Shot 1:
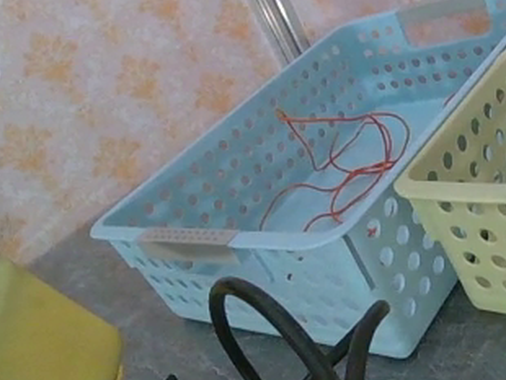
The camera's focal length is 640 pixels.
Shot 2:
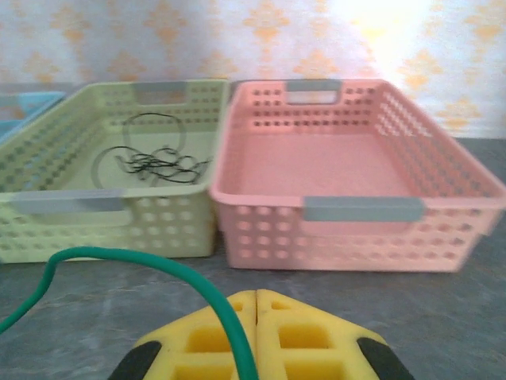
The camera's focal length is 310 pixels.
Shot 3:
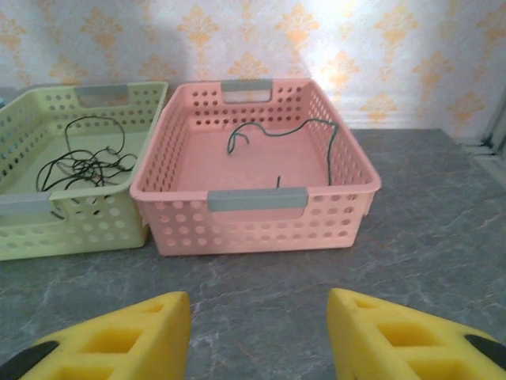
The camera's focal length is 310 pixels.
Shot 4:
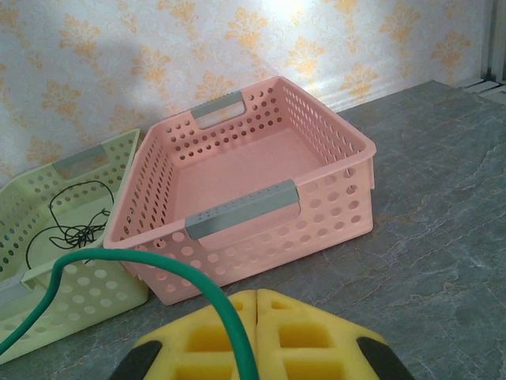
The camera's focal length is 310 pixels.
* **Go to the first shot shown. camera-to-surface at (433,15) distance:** 481 millimetres
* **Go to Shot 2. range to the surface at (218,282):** 258 millimetres
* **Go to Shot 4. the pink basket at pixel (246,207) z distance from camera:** 208 millimetres
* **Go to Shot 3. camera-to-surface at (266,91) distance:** 491 millimetres
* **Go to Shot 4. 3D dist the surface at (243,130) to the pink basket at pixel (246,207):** 289 millimetres
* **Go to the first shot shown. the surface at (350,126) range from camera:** 545 millimetres
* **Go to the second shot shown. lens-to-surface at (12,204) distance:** 221 millimetres
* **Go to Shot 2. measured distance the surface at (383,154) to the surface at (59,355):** 405 millimetres
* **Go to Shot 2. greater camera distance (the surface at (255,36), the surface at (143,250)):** the surface at (255,36)
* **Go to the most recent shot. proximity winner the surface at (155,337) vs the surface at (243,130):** the surface at (155,337)
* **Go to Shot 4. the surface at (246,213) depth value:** 210 millimetres
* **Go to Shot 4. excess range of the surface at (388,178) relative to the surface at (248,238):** 81 millimetres
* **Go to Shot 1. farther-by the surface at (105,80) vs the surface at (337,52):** 183 millimetres
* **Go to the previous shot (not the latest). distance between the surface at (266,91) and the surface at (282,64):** 47 millimetres
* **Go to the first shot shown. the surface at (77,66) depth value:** 709 millimetres
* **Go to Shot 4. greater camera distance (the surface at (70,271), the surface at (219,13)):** the surface at (219,13)
